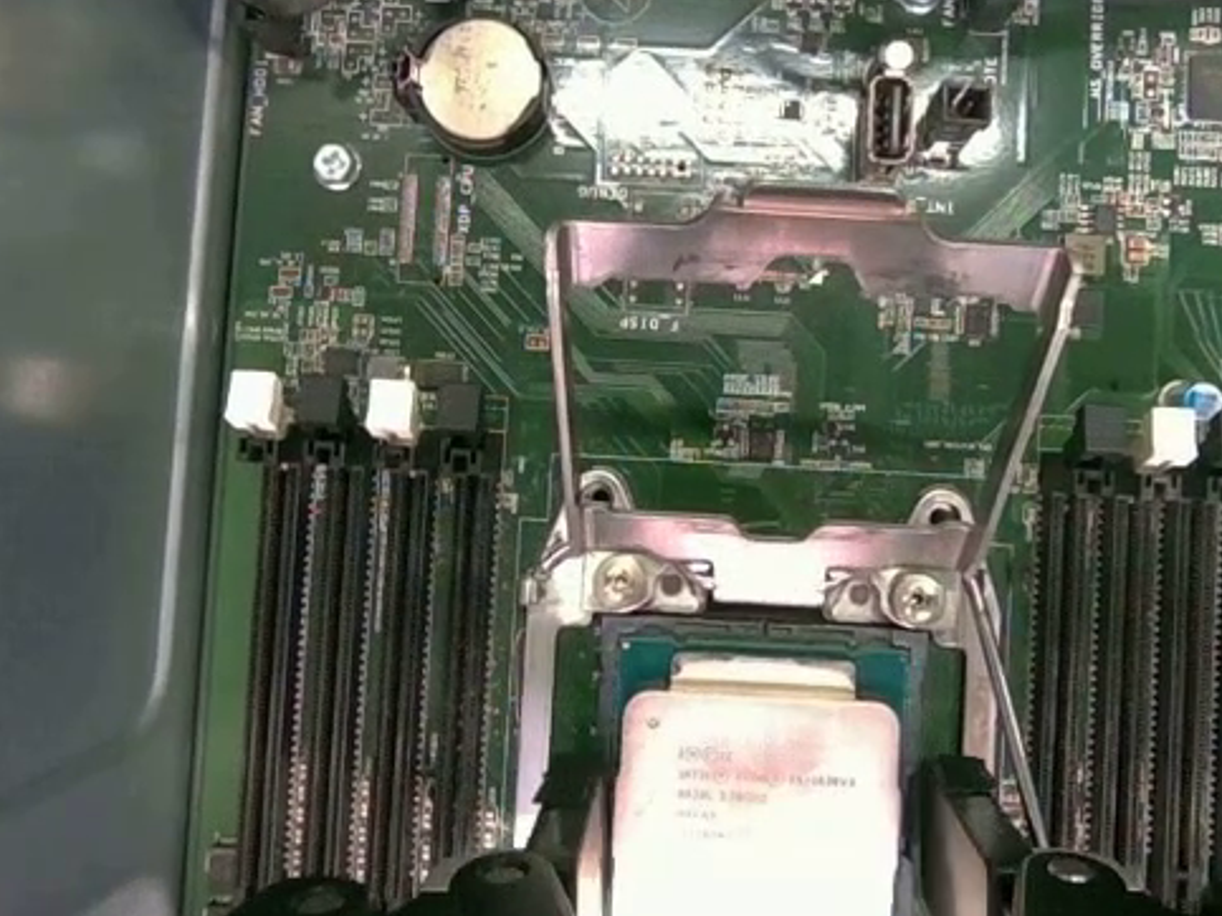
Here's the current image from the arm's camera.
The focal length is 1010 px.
Fingers open to 0.041 metres. Is the coin battery too wide for them?
=> no
To get to the cpu cover at pixel <815, 239>, must the thin metal locking lever move right or left in the picture?
=> left
which way does the thin metal locking lever move in the image to get to the cpu cover at pixel <815, 239>, up or down?
=> up
Taking the coin battery as reference, does the thin metal locking lever lie to the right or left of it in the picture?
=> right
In the image, going from the coin battery to the thin metal locking lever, is the direction up or down?
=> down
